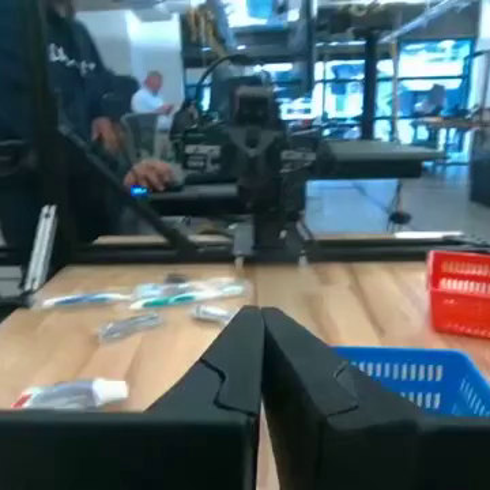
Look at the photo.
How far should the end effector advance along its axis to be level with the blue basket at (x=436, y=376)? 211 millimeters
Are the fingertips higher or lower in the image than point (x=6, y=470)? higher
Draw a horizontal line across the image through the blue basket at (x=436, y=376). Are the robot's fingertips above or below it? above
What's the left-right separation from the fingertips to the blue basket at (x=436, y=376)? 166 millimeters to the right
